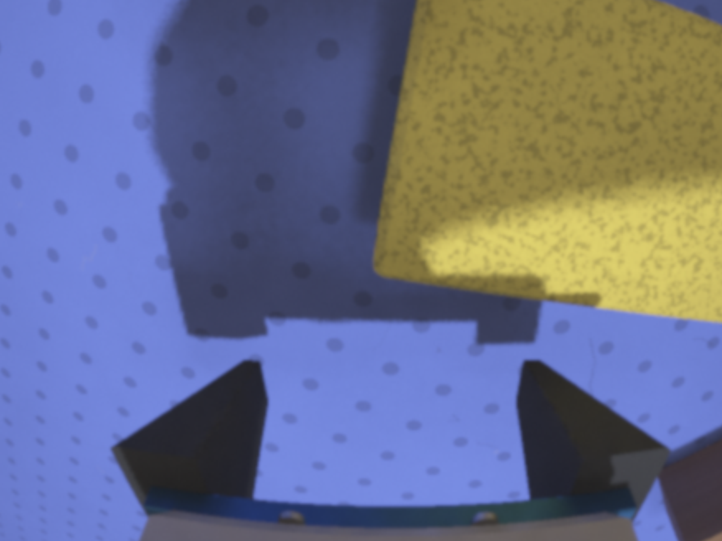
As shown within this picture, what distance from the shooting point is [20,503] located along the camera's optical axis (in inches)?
9.76

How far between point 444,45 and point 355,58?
0.119 ft

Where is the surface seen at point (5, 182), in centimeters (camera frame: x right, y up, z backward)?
(-11.8, 2.6, -14.0)

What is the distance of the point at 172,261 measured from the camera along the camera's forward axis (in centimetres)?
14.8

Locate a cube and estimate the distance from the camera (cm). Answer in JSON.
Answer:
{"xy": [721, 505], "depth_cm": 15.1}

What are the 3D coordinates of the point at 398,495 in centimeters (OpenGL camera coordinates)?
(1.4, -9.2, -19.5)

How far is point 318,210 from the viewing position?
13.6cm

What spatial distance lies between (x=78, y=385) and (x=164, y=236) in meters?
0.087

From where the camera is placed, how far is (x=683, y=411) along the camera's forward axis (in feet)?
0.542

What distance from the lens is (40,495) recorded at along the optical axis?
0.236 meters

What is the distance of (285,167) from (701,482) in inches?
7.77

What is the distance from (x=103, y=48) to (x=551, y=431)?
0.145 meters

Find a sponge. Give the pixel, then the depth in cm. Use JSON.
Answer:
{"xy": [595, 145], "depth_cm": 9.1}

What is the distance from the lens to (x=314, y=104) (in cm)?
12.2

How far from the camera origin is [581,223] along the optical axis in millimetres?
99

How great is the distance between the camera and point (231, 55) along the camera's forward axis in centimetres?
11.7
